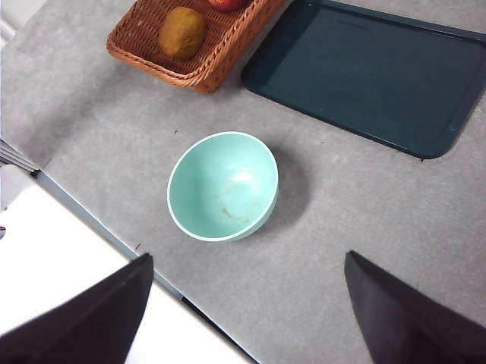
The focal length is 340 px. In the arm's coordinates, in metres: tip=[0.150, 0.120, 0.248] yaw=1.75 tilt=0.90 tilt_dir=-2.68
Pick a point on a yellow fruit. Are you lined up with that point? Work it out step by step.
Yellow fruit: pixel (183, 29)
Spot straight below the gripper: (331, 322)
Error right in the picture ≈ -0.146 m
Error up in the picture ≈ 0.355 m
Picture right, in the arm's axes = (cos(yaw), sin(yaw)) = (cos(1.75), sin(1.75)) = (-0.178, 0.984)
Picture up, in the arm's axes = (-sin(yaw), cos(yaw)) = (-0.984, -0.178)
Move = error right · picture right + error up · picture up = -0.146 · (-0.178, 0.984) + 0.355 · (-0.984, -0.178) = (-0.323, -0.207) m
New position = tip + move = (0.150, 0.120) + (-0.323, -0.207) = (-0.173, -0.087) m
Distance to move = √((-0.323)² + (-0.207)²) = 0.384 m
Lined up (within 0.02 m)? 0.384 ≥ 0.02, so no
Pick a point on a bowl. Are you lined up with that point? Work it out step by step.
Bowl: pixel (223, 182)
Spot straight below the gripper: (331, 322)
Error right in the picture ≈ -0.109 m
Error up in the picture ≈ 0.156 m
Picture right, in the arm's axes = (cos(yaw), sin(yaw)) = (cos(1.75), sin(1.75)) = (-0.178, 0.984)
Picture up, in the arm's axes = (-sin(yaw), cos(yaw)) = (-0.984, -0.178)
Move = error right · picture right + error up · picture up = -0.109 · (-0.178, 0.984) + 0.156 · (-0.984, -0.178) = (-0.134, -0.135) m
New position = tip + move = (0.150, 0.120) + (-0.134, -0.135) = (0.016, -0.015) m
Distance to move = √((-0.134)² + (-0.135)²) = 0.190 m
Lined up (within 0.02 m)? 0.190 ≥ 0.02, so no
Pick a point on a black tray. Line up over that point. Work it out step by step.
Black tray: pixel (399, 81)
Spot straight below the gripper: (331, 322)
Error right in the picture ≈ 0.102 m
Error up in the picture ≈ 0.249 m
Picture right, in the arm's axes = (cos(yaw), sin(yaw)) = (cos(1.75), sin(1.75)) = (-0.178, 0.984)
Picture up, in the arm's axes = (-sin(yaw), cos(yaw)) = (-0.984, -0.178)
Move = error right · picture right + error up · picture up = 0.102 · (-0.178, 0.984) + 0.249 · (-0.984, -0.178) = (-0.263, 0.056) m
New position = tip + move = (0.150, 0.120) + (-0.263, 0.056) = (-0.113, 0.176) m
Distance to move = √((-0.263)² + 0.056²) = 0.269 m
Lined up to begin with (within 0.02 m)? 0.269 ≥ 0.02, so no
